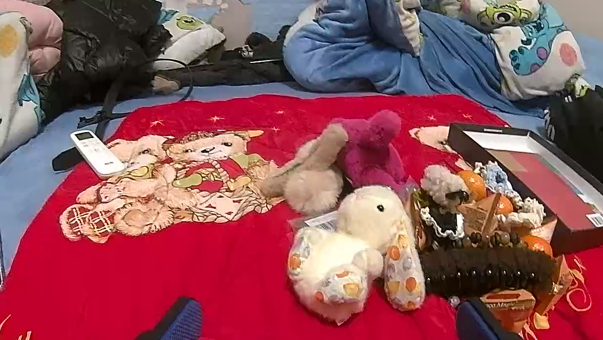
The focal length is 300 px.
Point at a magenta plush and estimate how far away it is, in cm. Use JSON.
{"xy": [370, 159], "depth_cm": 30.1}
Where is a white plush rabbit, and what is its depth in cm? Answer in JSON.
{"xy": [331, 268], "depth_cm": 19.2}
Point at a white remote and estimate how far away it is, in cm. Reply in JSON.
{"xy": [100, 159], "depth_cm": 36.4}
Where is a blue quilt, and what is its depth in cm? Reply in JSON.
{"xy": [356, 45], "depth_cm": 79.9}
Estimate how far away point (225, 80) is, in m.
0.862
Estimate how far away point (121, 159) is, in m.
0.388
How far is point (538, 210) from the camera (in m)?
0.242
